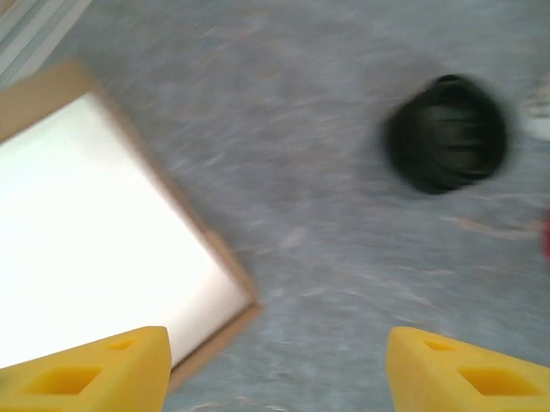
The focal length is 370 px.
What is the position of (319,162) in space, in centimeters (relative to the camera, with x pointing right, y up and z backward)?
(3.8, 3.8, -32.0)

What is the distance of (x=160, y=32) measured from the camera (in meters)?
0.31

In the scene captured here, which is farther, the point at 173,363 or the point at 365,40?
the point at 365,40

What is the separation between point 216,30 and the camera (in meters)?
0.32

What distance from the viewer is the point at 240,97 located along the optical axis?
12.43 inches

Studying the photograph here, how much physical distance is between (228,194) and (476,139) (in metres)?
0.21

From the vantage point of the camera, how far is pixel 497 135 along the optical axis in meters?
0.30

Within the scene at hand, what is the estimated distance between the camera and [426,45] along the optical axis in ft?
1.20

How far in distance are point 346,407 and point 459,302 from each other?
135 mm

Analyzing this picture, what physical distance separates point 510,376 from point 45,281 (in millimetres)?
274

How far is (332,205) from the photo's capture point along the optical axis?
315mm

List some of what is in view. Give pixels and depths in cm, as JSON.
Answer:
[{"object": "bench", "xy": [334, 218], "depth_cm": 31.4}]

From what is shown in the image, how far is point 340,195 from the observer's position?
0.32m

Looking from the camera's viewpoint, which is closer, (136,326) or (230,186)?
(136,326)

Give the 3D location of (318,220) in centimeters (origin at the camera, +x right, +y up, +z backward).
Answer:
(3.7, -1.2, -31.1)

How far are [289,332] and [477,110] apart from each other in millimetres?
239

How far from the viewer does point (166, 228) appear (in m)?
0.27

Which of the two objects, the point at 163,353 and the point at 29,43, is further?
the point at 29,43
